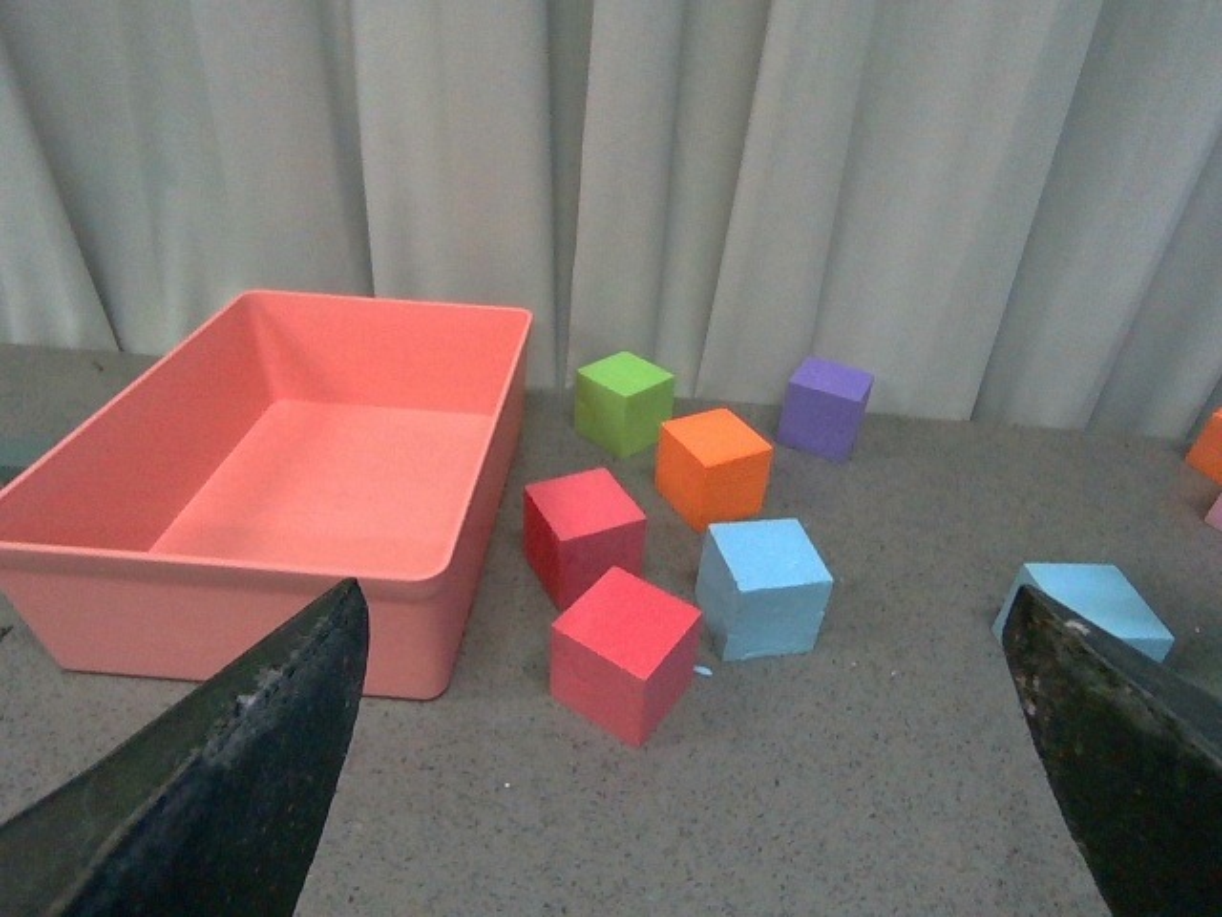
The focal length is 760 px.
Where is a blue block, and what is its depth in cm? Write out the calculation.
Location: (760, 581)
Edge pixels: (757, 519), (770, 656)
Span in the image = √((770 − 757)² + (656 − 519)²) = 138 px
Real span ≈ 8.3 cm
Distance from the camera = focal length × real span ÷ span in the image = 760 × 8.3 ÷ 138 = 45.7 cm
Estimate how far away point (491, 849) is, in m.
0.355
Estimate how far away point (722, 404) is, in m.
0.731
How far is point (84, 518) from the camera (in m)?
0.444
